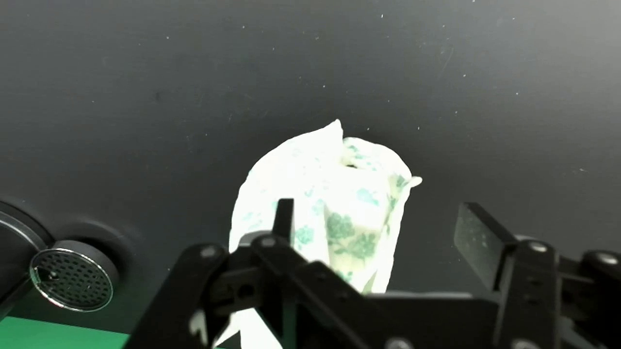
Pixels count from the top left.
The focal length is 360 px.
**In this image, is the round metal strainer at pixel (73, 279) narrower than 2 inches?**
no

**please estimate depth for the round metal strainer at pixel (73, 279)
Measure in inches. Round it. Just the number.**
16

